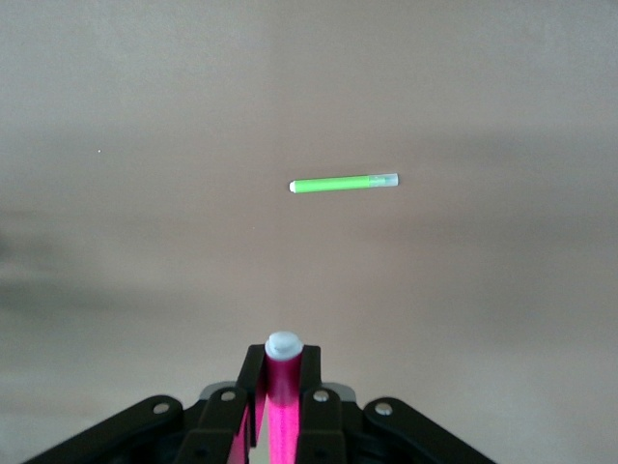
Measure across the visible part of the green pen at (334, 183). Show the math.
Physical size ≈ 13.4 cm
Opposite edges: (289, 187), (397, 179)
Apparent size = √((397 − 289)² + (187 − 179)²) = 108 px
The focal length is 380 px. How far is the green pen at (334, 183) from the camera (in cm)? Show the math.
Distance from the camera = focal length × physical size ÷ apparent size = 380 × 13.4 ÷ 108 = 47.1 cm
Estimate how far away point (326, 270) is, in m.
0.517
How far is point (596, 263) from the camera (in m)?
0.494
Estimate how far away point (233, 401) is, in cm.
11.5
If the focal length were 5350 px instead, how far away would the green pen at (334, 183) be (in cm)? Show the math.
Distance from the camera = focal length × physical size ÷ apparent size = 5350 × 13.4 ÷ 108 = 663.8 cm
